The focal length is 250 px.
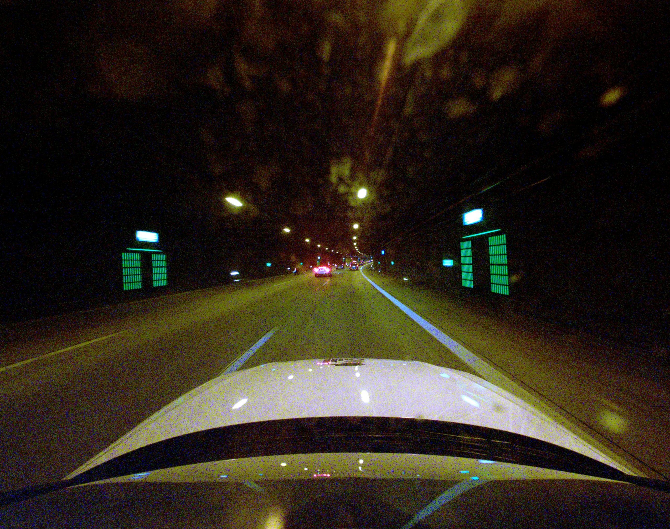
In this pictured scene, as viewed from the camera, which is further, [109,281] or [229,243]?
[229,243]

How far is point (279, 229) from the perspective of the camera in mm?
24642

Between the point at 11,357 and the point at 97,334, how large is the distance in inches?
54.7

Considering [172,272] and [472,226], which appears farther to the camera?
[172,272]

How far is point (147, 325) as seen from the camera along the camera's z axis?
21.6 ft

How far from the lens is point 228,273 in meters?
22.6

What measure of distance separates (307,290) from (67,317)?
931 cm

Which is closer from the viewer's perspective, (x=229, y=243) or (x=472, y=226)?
(x=472, y=226)

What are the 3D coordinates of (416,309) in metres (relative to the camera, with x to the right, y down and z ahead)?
(2.62, 1.42, 8.10)

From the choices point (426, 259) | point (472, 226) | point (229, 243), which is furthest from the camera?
point (229, 243)

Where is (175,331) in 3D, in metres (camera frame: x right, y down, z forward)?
(-3.63, 1.50, 5.88)

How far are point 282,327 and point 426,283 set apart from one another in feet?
40.0

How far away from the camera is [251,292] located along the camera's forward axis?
537 inches

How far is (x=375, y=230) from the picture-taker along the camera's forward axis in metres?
29.3

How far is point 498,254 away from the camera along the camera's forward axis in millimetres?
9209

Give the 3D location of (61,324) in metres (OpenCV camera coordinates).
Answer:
(-7.11, 1.55, 6.81)

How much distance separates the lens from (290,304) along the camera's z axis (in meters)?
9.52

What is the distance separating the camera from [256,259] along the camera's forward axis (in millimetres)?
29313

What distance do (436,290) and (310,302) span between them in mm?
6999

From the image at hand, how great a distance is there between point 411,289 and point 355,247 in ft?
141

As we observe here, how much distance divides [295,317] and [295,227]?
17666 mm

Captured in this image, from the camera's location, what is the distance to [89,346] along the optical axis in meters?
4.91

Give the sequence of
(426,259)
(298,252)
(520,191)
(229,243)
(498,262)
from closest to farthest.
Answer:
1. (520,191)
2. (498,262)
3. (426,259)
4. (229,243)
5. (298,252)
